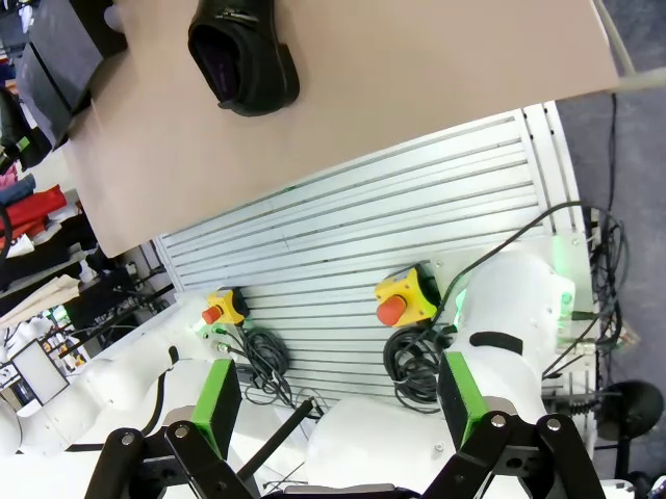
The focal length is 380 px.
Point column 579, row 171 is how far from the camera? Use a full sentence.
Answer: From the lens, point column 579, row 171 is about 100 centimeters away.
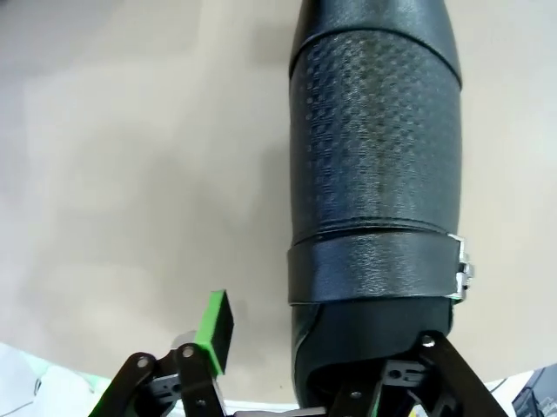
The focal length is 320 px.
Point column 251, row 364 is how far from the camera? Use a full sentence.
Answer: From the lens, point column 251, row 364 is about 23 centimeters away.
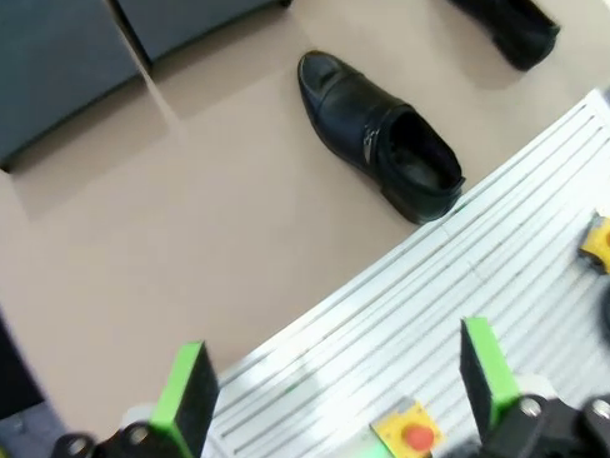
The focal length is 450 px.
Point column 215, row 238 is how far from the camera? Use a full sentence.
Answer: From the lens, point column 215, row 238 is about 53 centimeters away.
